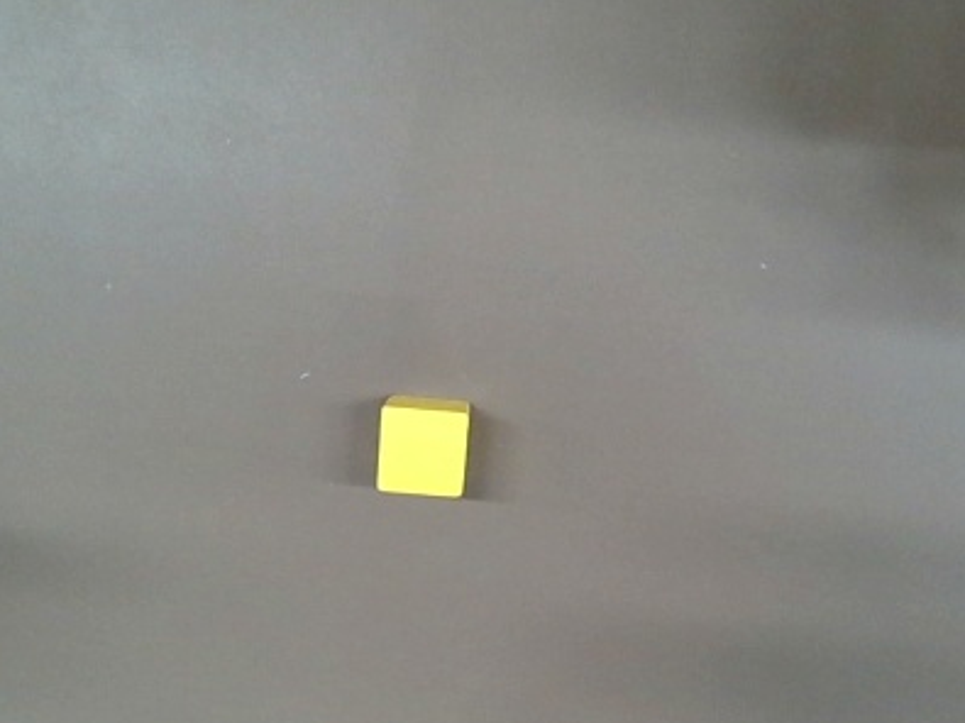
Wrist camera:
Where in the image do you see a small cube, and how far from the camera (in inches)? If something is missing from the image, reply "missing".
423,448, 21 inches
